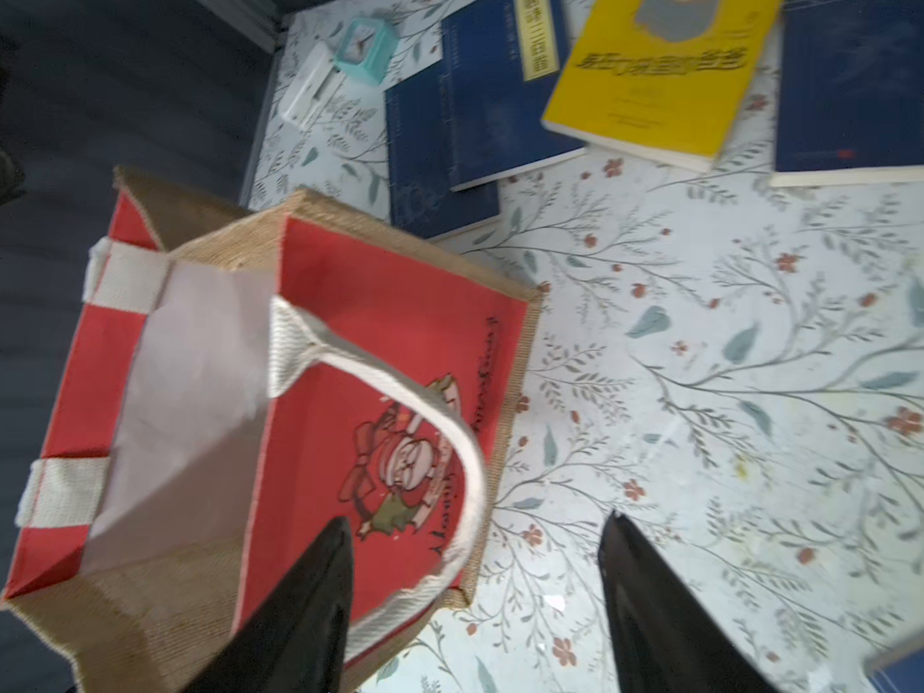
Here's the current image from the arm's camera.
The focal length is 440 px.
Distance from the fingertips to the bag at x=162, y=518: 31.0 centimetres.
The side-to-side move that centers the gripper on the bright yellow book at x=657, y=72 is 13.6 centimetres right.
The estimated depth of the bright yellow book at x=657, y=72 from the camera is 35.3 centimetres.
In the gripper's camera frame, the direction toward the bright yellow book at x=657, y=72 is up.
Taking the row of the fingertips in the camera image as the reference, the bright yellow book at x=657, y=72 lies above it.
